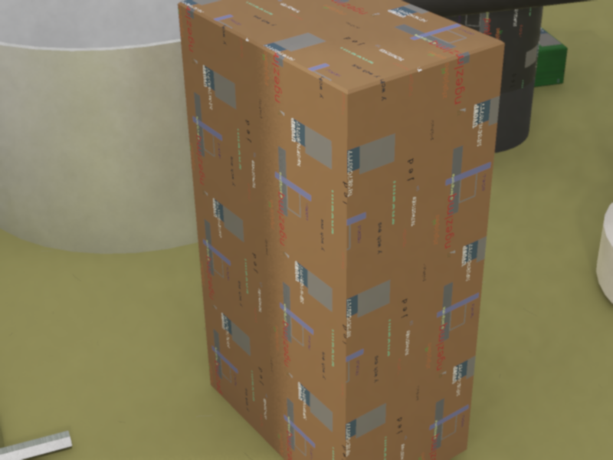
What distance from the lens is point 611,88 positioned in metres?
0.700

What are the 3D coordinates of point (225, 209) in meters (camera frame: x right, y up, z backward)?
(-0.030, 0.007, -0.371)

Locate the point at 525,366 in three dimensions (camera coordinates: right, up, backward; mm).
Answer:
(97, -61, -449)

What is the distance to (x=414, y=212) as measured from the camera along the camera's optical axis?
322 mm

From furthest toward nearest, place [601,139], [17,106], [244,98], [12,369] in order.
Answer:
[601,139], [17,106], [12,369], [244,98]

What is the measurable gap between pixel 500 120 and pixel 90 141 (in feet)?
0.830

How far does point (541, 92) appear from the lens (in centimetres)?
69.7

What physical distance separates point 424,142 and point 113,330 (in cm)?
22.2

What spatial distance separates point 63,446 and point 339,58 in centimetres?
20.3

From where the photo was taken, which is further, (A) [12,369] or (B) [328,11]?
(A) [12,369]

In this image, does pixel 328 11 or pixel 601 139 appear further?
pixel 601 139

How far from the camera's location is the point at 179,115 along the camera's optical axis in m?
0.497

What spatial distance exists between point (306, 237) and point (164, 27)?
37.6 cm

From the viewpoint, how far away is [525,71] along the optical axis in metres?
0.602

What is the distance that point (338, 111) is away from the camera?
11.40 inches

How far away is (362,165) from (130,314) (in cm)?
22.2

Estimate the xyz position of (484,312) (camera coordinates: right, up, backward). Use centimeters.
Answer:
(8.6, -4.0, -48.3)

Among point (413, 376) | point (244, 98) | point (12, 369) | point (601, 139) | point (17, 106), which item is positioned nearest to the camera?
point (244, 98)

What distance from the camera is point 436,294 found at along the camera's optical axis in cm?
34.8

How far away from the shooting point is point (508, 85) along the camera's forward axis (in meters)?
0.599

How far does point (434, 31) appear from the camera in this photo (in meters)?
0.321

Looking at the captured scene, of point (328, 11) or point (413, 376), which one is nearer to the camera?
point (328, 11)

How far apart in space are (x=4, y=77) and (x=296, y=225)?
0.734 feet
